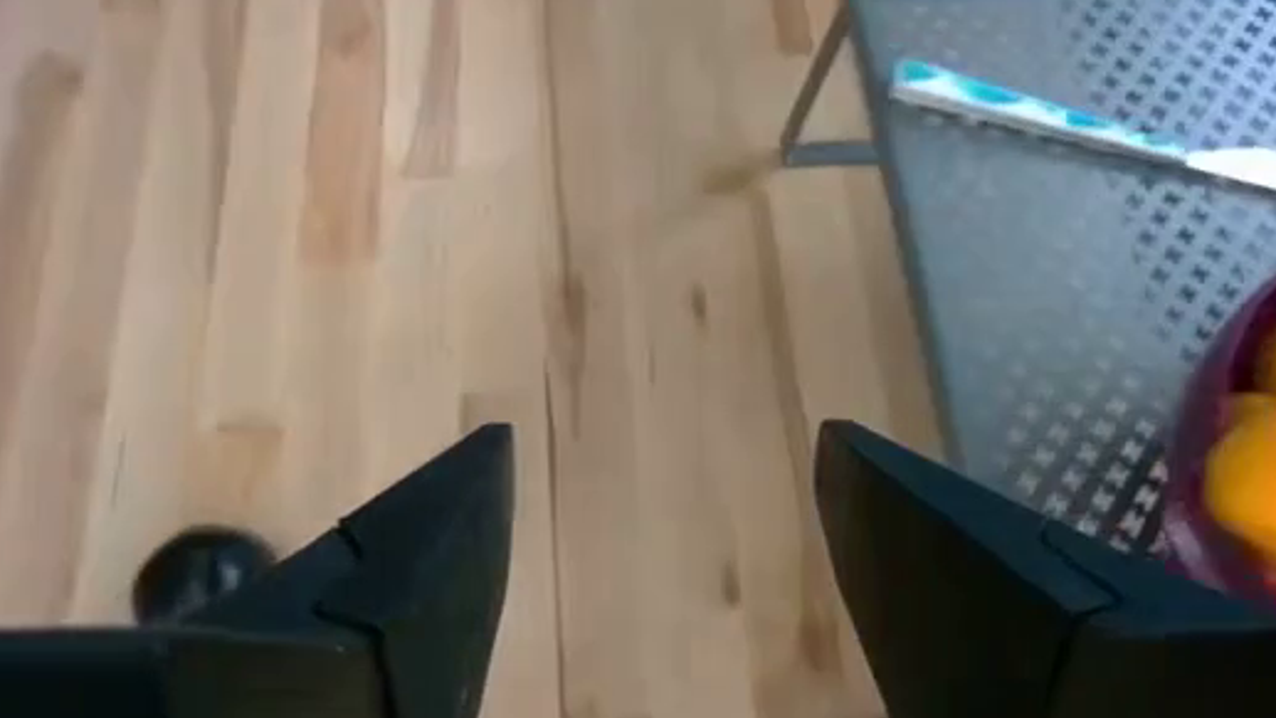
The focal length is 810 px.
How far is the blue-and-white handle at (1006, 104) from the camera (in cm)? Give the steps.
True size ≈ 11.8 cm
Edge pixels: (894, 78), (1185, 146)
Size in the image = √((1185 − 894)² + (146 − 78)²) = 299 px
Depth = focal length × true size / size in the image = 810 × 11.8 / 299 = 32.0 cm
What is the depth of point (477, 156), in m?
0.462
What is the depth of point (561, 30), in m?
0.498
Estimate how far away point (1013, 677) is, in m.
0.065
